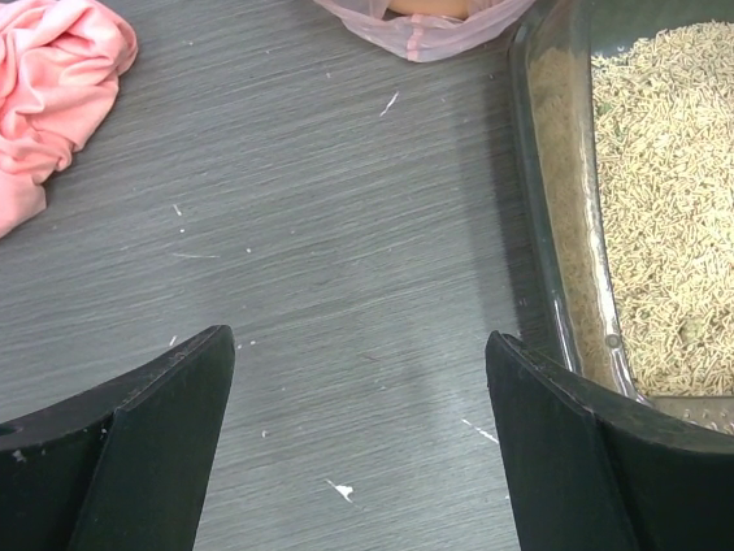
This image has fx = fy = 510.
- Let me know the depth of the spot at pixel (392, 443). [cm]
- 35.7 cm
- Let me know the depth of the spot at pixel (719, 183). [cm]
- 36.2 cm
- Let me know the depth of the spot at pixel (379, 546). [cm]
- 34.6 cm
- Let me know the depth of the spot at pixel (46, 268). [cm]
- 39.5 cm
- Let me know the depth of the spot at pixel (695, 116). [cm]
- 37.2 cm
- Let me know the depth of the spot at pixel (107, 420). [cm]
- 7.9 cm
